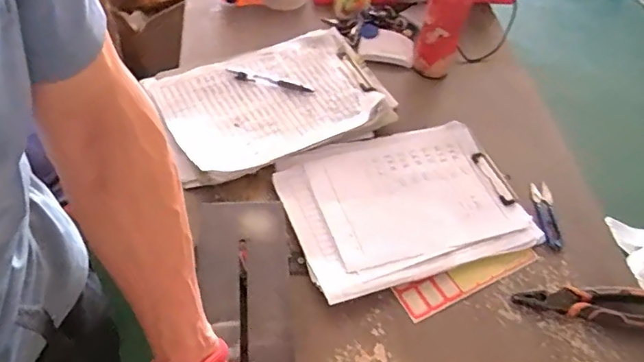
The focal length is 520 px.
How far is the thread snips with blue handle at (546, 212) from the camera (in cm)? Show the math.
Opposite edges: (542, 181), (558, 251)
Physical size ≈ 10.0 cm
Size in pixels = √((558 − 542)² + (251 − 181)²) = 72 px
Distance from the camera = focal length × physical size / size in pixels = 520 × 10.0 / 72 = 72.2 cm
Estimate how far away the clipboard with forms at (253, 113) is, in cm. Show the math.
Opposite edges: (169, 141), (379, 81)
Physical size ≈ 32.8 cm
Size in pixels = √((379 − 169)² + (141 − 81)²) = 218 px
Distance from the camera = focal length × physical size / size in pixels = 520 × 32.8 / 218 = 78.2 cm
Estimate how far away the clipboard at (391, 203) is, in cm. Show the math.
Opposite edges: (298, 239), (506, 180)
Physical size ≈ 29.1 cm
Size in pixels = √((506 − 298)² + (239 − 180)²) = 216 px
Distance from the camera = focal length × physical size / size in pixels = 520 × 29.1 / 216 = 70.1 cm
